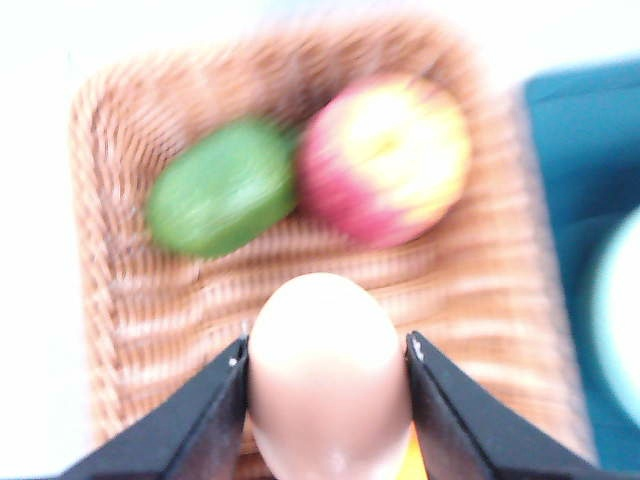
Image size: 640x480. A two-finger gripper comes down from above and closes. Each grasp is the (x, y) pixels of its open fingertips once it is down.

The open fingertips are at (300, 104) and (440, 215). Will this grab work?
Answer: Yes

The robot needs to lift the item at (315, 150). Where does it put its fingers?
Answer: [[307, 93], [438, 217]]

